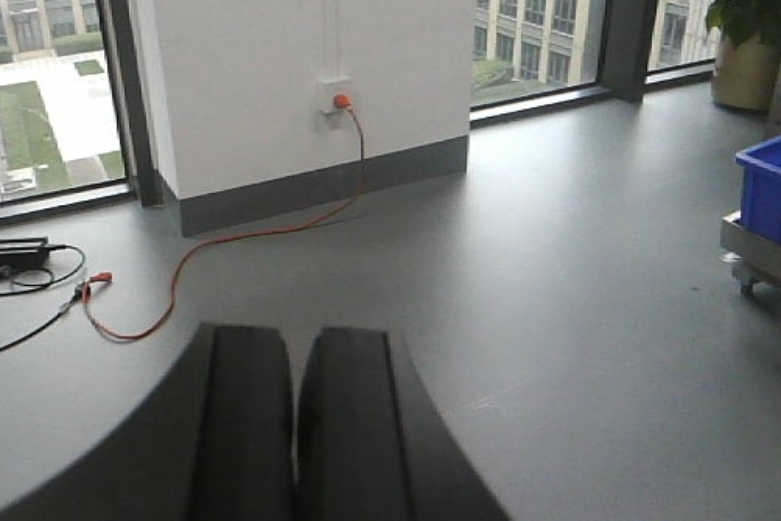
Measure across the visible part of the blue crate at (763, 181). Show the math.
Physical size ~ 19.1 cm
Edge pixels: (763, 142), (763, 237)
Apparent size = 237 - 142 = 95 px
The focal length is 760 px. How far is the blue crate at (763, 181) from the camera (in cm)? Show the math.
Distance = focal length * physical size / apparent size = 760 * 19.1 / 95 = 152.8 cm
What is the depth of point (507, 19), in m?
2.59
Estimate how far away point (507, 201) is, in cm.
212.3
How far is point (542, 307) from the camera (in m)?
1.67
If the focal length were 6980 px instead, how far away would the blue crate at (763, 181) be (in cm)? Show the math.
Distance = focal length * physical size / apparent size = 6980 * 19.1 / 95 = 1403.3 cm
